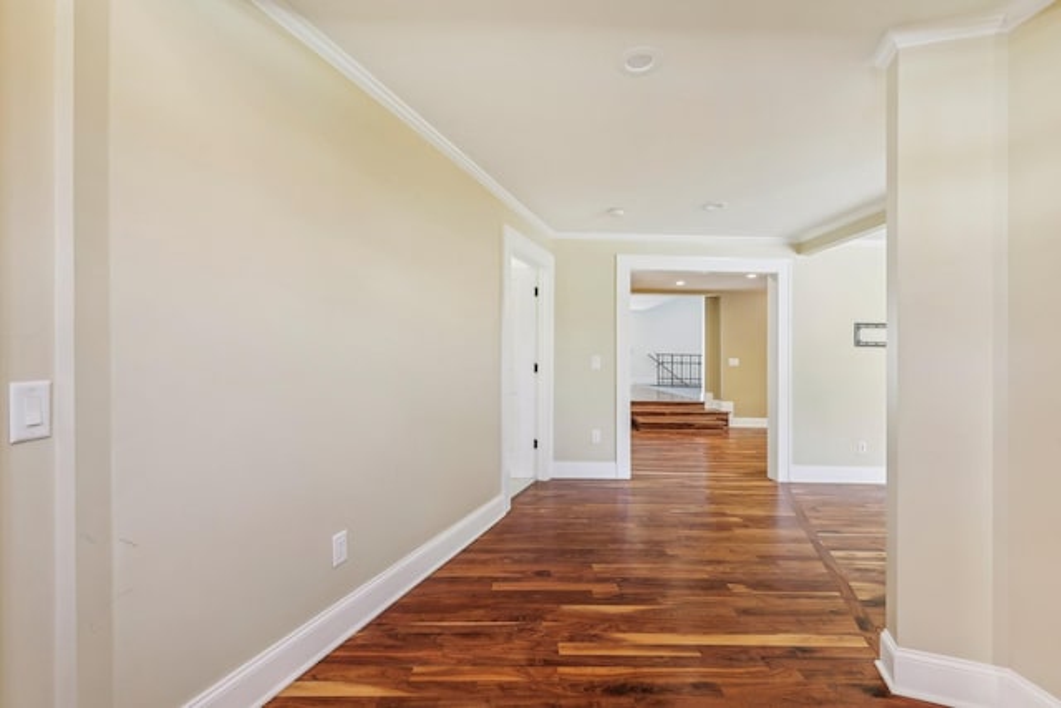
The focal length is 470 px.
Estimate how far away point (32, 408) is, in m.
0.972
